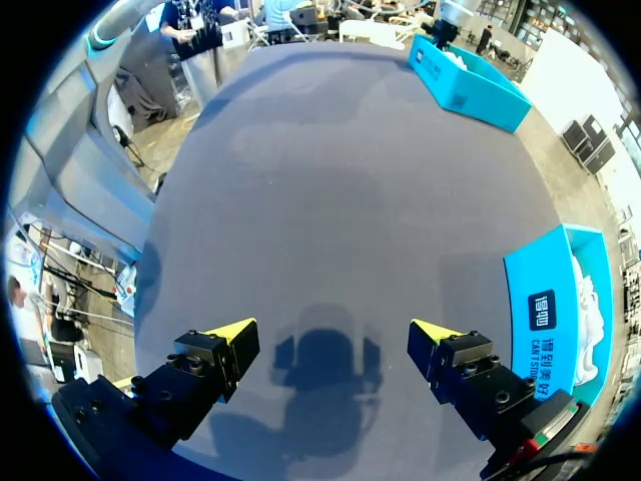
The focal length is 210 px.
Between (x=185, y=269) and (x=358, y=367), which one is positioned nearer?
(x=358, y=367)

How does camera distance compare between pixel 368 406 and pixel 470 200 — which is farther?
pixel 470 200

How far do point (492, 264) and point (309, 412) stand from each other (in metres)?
0.349

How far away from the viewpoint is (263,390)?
21.2 cm

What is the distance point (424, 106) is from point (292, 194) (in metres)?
0.412

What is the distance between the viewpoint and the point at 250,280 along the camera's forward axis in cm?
26.1

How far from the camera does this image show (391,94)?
0.422 m

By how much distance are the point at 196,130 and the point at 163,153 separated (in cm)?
173.5

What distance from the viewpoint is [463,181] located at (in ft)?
1.082

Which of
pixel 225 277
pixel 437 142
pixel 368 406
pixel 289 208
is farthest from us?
pixel 437 142

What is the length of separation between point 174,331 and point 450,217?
46.3cm

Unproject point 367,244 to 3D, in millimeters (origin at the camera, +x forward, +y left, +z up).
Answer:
(283, -44, 3)

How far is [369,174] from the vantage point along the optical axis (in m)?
0.323

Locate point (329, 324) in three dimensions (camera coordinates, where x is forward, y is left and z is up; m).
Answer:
(0.246, 0.007, -0.095)

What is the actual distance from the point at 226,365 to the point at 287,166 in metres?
0.315

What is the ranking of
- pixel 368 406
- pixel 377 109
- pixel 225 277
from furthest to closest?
1. pixel 377 109
2. pixel 225 277
3. pixel 368 406

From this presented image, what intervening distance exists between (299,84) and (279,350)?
0.588 metres

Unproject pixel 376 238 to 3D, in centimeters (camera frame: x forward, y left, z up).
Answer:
(28.6, -5.7, 1.0)

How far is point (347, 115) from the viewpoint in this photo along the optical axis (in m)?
0.379

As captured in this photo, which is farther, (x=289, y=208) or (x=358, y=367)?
(x=289, y=208)

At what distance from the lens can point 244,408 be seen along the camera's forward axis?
199 mm

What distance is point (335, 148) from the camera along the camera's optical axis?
342 mm

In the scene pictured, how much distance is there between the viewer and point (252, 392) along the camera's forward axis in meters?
0.210
